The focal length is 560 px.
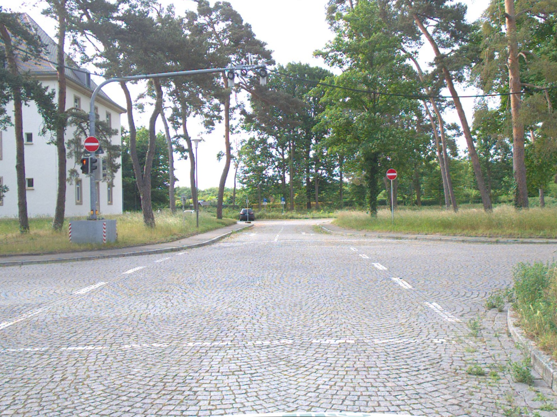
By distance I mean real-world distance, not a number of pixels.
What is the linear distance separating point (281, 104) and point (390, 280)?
123ft

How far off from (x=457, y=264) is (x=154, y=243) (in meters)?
14.5

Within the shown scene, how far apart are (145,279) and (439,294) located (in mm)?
6416

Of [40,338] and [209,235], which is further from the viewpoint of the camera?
[209,235]

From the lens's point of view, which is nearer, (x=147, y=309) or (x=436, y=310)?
(x=436, y=310)

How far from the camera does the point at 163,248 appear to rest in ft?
73.1

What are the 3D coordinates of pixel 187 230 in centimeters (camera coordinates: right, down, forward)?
(-514, 117, 3210)

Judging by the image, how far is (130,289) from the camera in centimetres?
1093

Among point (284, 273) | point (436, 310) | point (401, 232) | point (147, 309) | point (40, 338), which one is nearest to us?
point (40, 338)

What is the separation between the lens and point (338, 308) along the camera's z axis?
825 centimetres

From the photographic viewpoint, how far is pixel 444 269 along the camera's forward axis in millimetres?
12840

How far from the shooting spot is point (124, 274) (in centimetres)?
1347

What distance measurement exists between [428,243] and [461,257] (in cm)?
710

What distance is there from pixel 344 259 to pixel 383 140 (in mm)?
18098

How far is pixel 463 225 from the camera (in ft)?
87.1

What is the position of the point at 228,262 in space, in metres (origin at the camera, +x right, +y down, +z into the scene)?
(-1.38, 1.42, 15.66)

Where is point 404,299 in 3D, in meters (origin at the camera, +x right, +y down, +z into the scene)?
(2.02, 1.39, 8.95)

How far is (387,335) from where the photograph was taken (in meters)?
6.59

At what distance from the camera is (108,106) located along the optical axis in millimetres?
58035

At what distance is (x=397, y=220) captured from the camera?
1207 inches

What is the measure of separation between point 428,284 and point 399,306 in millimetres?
2341

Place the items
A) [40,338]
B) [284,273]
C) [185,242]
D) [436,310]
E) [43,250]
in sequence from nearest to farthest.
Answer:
1. [40,338]
2. [436,310]
3. [284,273]
4. [43,250]
5. [185,242]

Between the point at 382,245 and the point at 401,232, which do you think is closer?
the point at 382,245
